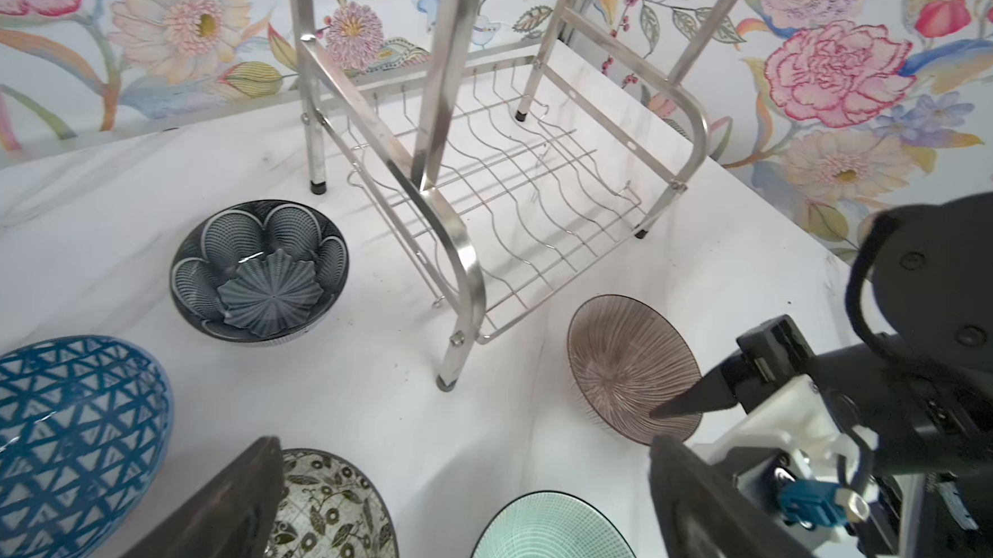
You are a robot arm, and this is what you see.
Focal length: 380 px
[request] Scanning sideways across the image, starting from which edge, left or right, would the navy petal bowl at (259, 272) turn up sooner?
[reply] Left
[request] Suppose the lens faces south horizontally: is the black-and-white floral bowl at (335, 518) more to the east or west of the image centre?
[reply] East
